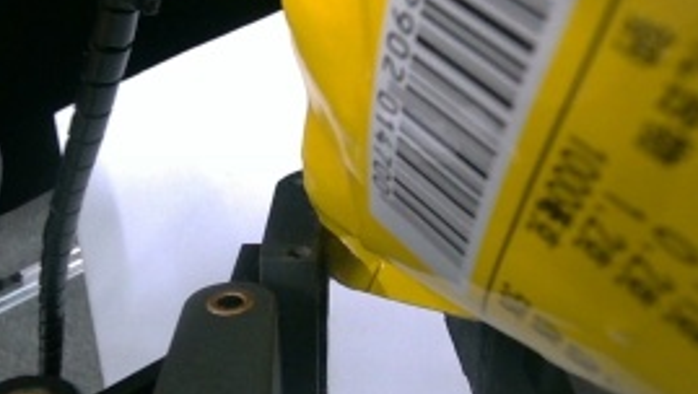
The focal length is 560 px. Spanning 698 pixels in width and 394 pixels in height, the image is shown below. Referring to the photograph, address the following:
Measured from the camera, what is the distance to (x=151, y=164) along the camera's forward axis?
13.65 inches

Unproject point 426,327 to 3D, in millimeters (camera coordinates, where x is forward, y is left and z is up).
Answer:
(234, -32, -54)

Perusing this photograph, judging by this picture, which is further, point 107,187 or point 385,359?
point 107,187

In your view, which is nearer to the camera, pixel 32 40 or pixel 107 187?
pixel 107 187

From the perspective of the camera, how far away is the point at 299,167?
318 millimetres

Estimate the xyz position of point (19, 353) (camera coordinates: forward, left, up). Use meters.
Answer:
(1.085, 0.644, -0.307)

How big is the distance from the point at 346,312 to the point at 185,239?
0.10m

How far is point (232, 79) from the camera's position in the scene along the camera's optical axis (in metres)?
0.39

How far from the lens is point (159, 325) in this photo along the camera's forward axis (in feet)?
0.87

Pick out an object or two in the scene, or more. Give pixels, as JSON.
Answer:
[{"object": "bag", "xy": [592, 136]}]

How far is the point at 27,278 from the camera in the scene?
1.19 m

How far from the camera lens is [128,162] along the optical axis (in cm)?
35.4

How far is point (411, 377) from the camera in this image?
8.69 inches

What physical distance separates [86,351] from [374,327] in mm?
1002

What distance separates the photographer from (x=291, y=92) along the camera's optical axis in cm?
36.6

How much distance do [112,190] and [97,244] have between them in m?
0.04

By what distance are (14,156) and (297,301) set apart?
4.031 feet

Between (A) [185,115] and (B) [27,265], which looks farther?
(B) [27,265]
